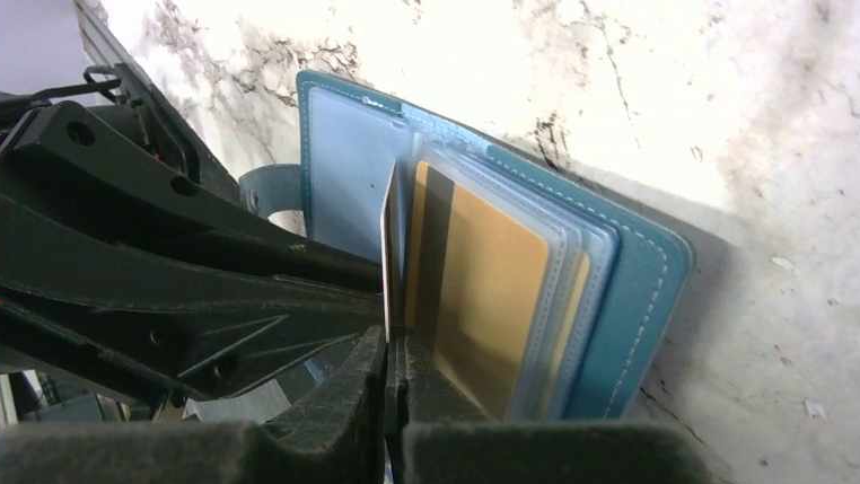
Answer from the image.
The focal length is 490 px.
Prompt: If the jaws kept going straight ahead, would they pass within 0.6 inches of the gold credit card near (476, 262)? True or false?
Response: false

